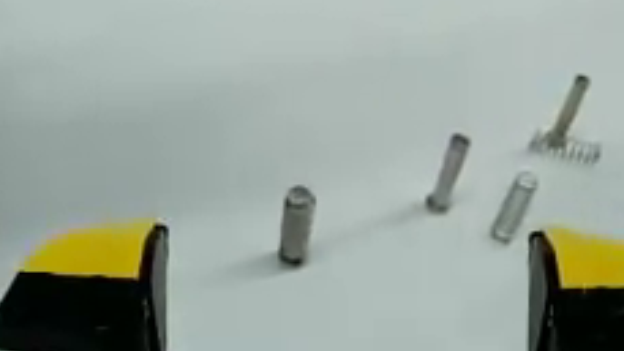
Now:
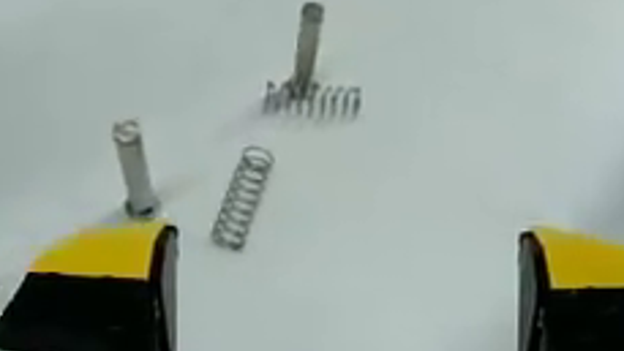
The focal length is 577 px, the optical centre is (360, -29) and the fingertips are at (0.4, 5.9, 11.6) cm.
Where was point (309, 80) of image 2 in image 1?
[565, 133]
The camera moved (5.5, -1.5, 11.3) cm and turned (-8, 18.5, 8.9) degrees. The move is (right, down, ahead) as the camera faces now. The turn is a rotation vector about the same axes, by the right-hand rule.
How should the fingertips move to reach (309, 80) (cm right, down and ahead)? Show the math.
In image 1: (565, 133)
Lens distortion: too large to triangulate
Depth by eye ≈ 31.2 cm
Right of the camera = (x − centre x) × depth ÷ focal length = (309 − 360) × 31.2 ÷ 577 = -2.8 cm
Down from the camera = (y − centre y) × depth ÷ focal length = (80 − (-29)) × 31.2 ÷ 577 = 5.9 cm
Offset = (right, down, depth) − fingertips = (-2.8, 5.9, 31.2) − (0.4, 5.9, 11.6) = (-3.2, 0.0, 19.6) cm
Between the fingers? no
